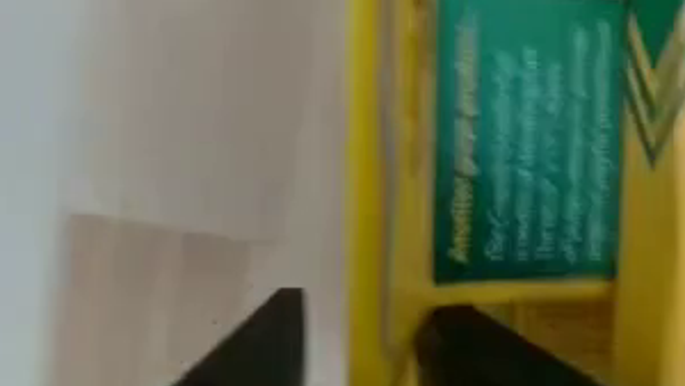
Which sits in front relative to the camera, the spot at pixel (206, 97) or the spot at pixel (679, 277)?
the spot at pixel (679, 277)
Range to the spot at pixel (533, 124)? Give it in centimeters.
9.4 centimeters
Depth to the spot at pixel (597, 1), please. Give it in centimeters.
9.3 centimeters
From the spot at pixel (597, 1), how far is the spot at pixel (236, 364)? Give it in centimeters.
6.1 centimeters
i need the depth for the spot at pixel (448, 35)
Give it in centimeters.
9.3 centimeters
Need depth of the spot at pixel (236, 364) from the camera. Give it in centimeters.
7.7 centimeters
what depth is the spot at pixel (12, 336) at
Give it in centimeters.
14.6 centimeters
